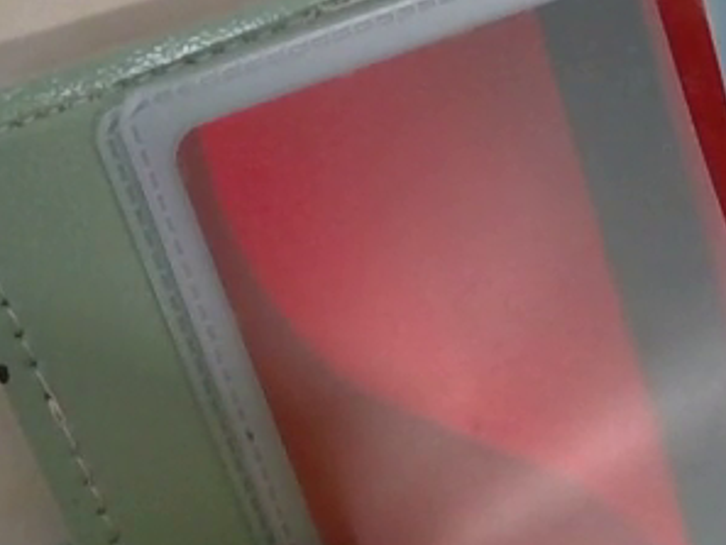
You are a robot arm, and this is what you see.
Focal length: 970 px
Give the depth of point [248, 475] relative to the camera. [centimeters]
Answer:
Close to 9.2cm.
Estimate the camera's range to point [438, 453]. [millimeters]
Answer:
Roughly 96mm.
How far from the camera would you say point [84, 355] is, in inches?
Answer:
3.4in, roughly.
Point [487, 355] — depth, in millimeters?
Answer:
About 97mm.
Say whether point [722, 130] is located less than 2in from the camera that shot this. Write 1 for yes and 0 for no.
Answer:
0
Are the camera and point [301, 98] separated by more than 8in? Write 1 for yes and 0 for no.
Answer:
0
